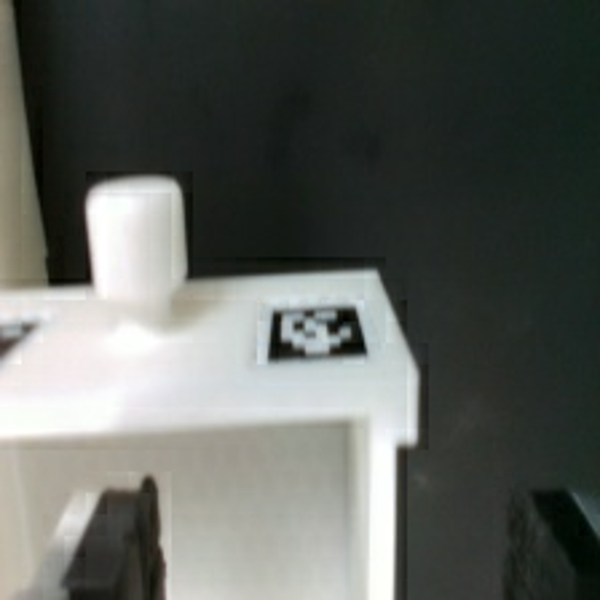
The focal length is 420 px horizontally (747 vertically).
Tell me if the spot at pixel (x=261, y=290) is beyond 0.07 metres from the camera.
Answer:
yes
